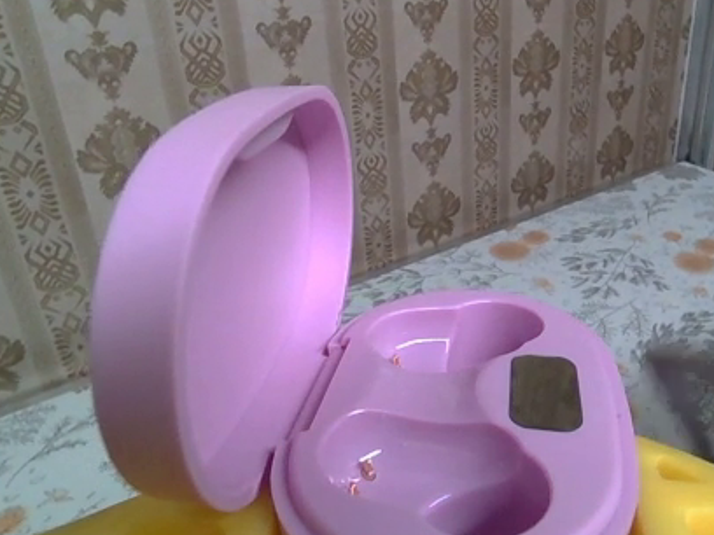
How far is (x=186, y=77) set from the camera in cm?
54.0

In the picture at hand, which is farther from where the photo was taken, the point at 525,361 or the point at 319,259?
the point at 319,259

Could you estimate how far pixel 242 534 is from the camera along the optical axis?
0.070 m

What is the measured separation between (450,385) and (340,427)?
0.015 m

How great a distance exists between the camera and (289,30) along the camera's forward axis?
22.18 inches

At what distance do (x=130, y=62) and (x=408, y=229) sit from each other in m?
0.315

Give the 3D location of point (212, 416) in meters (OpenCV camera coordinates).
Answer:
(-0.015, 0.016, 0.077)

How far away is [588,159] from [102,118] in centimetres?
55.2

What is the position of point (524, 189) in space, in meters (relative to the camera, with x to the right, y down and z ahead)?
(0.194, -0.090, 0.774)

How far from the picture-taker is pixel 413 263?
0.705 meters

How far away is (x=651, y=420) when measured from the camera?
459mm

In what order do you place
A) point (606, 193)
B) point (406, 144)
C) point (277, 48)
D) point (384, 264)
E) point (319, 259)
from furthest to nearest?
point (606, 193), point (384, 264), point (406, 144), point (277, 48), point (319, 259)

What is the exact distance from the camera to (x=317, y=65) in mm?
588

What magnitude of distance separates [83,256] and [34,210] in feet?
0.168

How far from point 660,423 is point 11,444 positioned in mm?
449

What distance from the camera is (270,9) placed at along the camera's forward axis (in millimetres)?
548

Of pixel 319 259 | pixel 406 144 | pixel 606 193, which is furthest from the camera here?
pixel 606 193

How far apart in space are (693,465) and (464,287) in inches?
21.97

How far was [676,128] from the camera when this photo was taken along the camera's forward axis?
34.40 inches

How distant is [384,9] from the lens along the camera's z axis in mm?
595

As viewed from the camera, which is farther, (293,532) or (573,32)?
(573,32)

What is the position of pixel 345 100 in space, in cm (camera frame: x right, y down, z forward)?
(-1.0, -15.1, 61.4)

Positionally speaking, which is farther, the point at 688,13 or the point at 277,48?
the point at 688,13
